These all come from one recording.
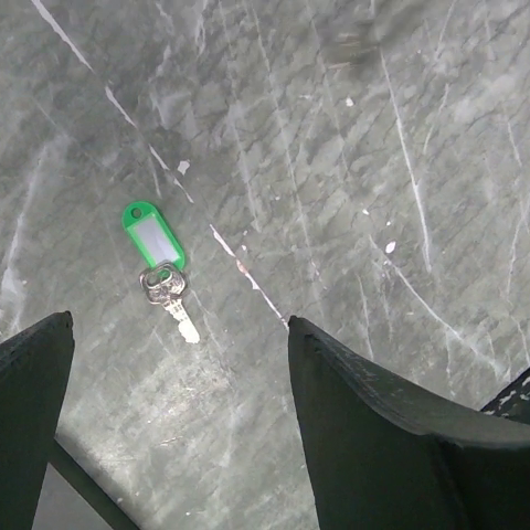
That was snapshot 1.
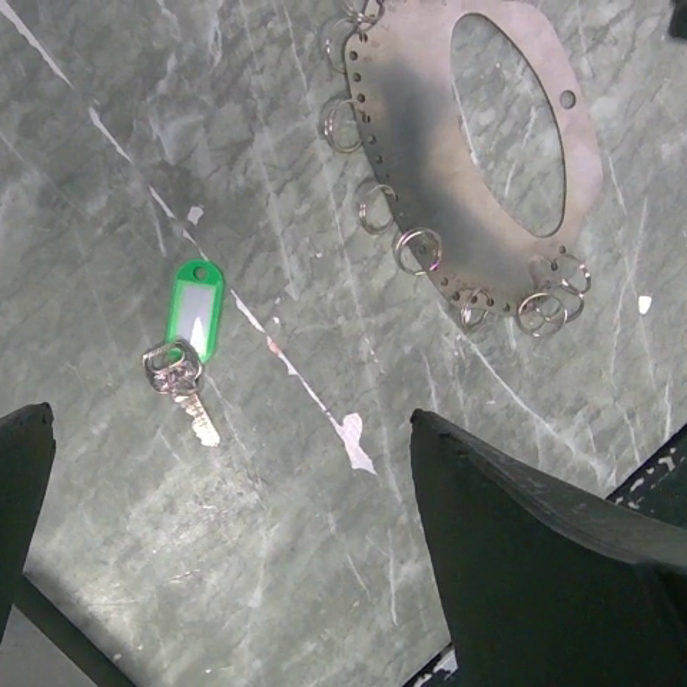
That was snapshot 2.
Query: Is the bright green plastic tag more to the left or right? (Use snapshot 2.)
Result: left
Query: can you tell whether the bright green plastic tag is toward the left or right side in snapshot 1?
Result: left
